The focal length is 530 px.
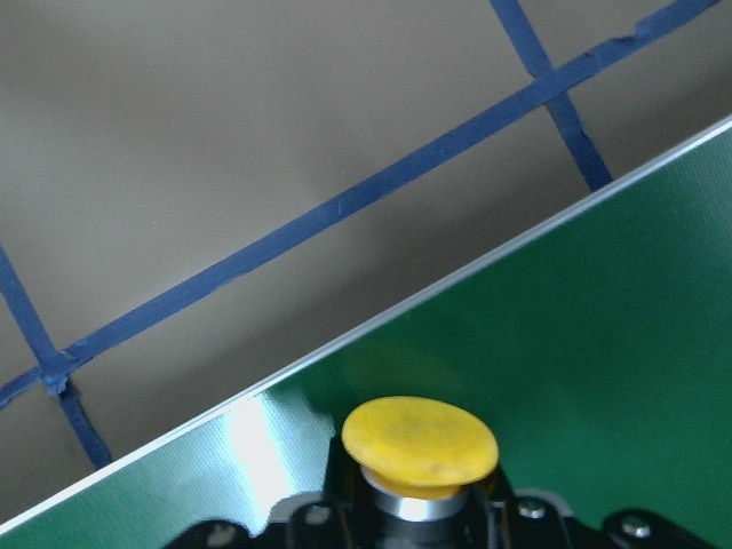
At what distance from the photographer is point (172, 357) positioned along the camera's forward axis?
23.3 centimetres

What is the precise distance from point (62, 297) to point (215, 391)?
0.262ft

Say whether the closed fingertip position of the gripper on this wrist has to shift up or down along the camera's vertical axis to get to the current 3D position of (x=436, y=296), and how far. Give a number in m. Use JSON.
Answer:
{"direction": "up", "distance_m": 0.051}

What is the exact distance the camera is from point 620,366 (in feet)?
0.515

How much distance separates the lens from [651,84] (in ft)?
0.721

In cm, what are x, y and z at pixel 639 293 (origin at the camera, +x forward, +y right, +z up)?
(15.6, 7.9, -0.5)

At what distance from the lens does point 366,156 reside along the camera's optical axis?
22.6cm

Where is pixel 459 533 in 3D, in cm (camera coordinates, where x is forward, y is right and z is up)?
(13.5, 2.3, -6.6)

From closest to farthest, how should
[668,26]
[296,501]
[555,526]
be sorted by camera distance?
[555,526] → [296,501] → [668,26]

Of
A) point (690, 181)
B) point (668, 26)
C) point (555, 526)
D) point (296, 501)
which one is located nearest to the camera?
point (555, 526)

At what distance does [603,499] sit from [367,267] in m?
0.121

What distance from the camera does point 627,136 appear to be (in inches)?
8.70

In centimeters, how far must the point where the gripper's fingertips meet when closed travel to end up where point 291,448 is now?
3.6

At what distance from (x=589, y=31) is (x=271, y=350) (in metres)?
0.190

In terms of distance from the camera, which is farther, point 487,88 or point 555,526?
point 487,88

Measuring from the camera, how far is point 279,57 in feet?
0.743

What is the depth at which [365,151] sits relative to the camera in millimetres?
226

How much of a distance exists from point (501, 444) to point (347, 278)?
0.098 meters

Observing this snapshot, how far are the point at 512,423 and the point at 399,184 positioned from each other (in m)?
0.110

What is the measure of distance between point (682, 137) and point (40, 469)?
314mm

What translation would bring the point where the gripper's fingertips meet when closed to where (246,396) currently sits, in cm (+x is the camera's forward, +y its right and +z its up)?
(0.1, -4.9, 2.1)

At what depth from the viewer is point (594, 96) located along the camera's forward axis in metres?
0.221

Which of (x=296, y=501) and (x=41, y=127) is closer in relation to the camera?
(x=296, y=501)

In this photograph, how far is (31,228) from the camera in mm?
235

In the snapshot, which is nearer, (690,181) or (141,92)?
(690,181)

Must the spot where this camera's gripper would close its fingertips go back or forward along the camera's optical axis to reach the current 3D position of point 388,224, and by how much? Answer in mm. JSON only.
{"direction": "forward", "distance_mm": 67}

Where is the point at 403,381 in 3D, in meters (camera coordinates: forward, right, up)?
(0.160, 0.010, -0.032)
